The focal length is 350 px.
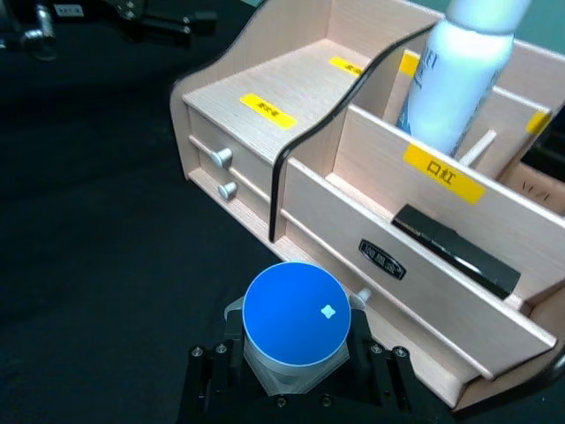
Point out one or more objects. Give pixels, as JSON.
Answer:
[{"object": "blue-lidded jar", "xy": [293, 326]}]

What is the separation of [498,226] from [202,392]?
17.7cm

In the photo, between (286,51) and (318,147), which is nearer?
(318,147)

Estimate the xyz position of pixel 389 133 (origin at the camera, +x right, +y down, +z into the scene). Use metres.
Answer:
(0.069, -0.049, 0.217)

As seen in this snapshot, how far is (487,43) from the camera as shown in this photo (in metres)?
0.173

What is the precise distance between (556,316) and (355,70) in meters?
0.237

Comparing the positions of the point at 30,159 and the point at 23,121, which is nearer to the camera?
the point at 30,159

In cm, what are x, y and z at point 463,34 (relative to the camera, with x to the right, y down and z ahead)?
(9.3, -9.0, 17.5)

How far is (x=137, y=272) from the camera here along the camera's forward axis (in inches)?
10.13

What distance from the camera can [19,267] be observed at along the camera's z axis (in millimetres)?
254

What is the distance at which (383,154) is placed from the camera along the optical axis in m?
0.228

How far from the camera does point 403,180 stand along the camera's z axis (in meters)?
0.227

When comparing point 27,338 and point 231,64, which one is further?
point 231,64

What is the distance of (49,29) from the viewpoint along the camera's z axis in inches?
9.88

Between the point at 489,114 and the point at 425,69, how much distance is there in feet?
0.211

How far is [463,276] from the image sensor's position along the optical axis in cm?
16.7

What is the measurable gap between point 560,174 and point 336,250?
0.130m

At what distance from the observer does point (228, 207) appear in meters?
0.299
